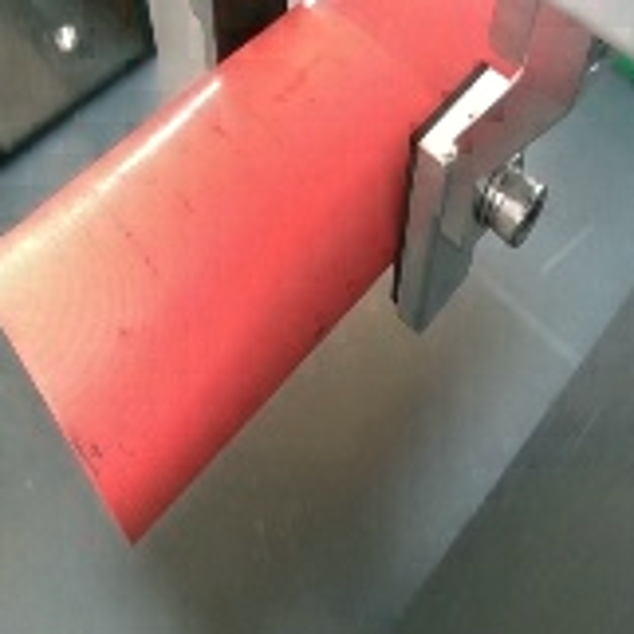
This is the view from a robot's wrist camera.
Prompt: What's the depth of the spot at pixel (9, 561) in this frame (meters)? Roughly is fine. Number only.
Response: 0.18

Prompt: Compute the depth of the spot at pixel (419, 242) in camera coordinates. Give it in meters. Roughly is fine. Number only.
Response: 0.13

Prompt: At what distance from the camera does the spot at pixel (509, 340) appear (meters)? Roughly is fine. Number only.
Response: 0.21

